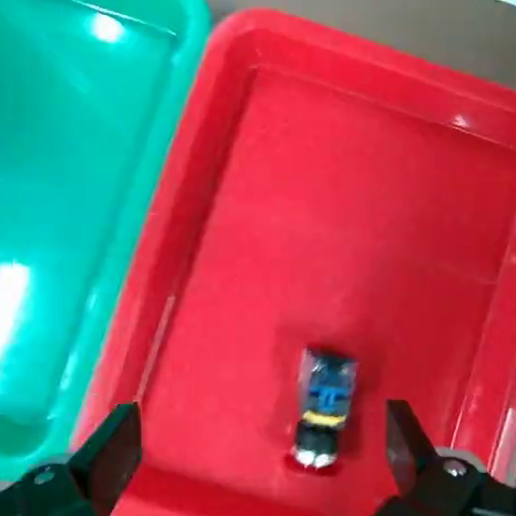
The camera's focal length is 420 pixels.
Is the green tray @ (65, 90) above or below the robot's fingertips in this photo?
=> Above
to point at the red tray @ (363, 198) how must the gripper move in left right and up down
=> 6.0 cm right and 8.1 cm up
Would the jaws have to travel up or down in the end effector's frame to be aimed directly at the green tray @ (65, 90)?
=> Up
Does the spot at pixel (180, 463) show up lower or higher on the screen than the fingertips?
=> Lower
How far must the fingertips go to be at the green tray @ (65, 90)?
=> Around 26.2 cm
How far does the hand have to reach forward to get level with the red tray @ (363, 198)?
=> Around 14.9 cm
